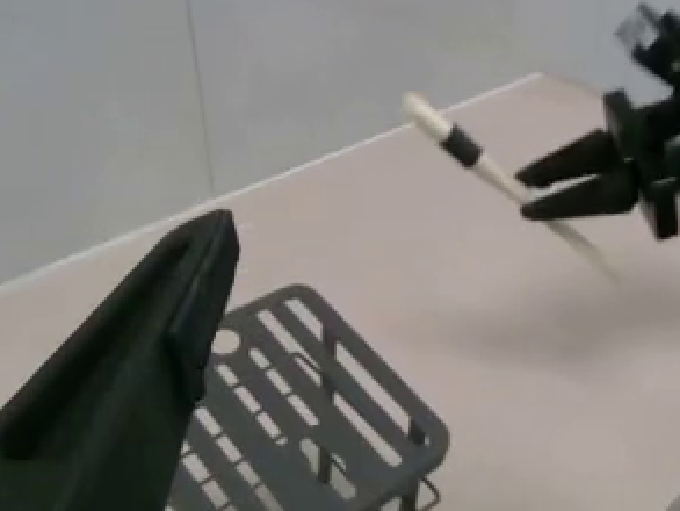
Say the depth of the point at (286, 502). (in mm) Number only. 316
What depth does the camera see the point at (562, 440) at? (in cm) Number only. 58.1
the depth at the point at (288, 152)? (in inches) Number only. 37.8
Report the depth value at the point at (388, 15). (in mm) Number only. 994
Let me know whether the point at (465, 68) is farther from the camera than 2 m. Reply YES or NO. NO
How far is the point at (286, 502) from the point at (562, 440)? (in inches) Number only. 13.1
